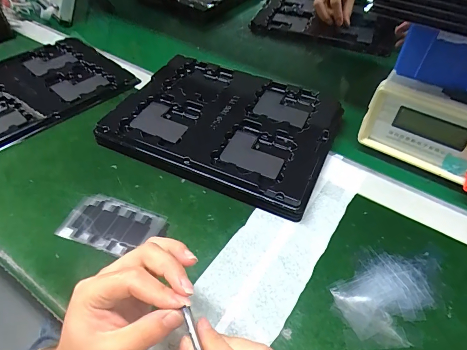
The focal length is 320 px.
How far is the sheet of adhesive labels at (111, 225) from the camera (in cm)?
35.7
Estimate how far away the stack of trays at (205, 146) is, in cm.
46.2
